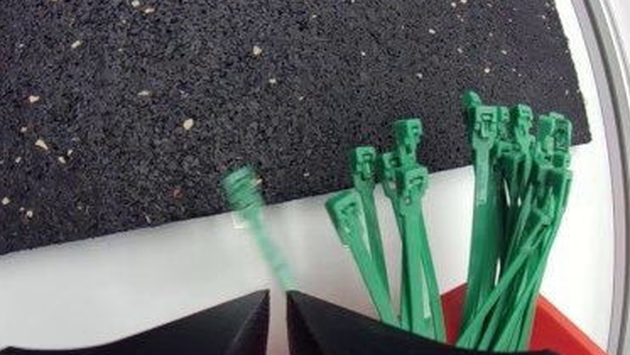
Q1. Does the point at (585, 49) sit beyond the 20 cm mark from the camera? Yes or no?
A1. yes

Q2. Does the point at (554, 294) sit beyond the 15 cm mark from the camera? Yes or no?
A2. yes

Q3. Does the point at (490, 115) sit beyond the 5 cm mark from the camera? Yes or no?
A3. yes

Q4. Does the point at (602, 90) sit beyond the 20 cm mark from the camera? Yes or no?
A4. yes

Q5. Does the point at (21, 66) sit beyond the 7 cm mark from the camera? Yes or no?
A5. yes

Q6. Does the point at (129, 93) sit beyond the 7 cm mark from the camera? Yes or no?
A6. yes

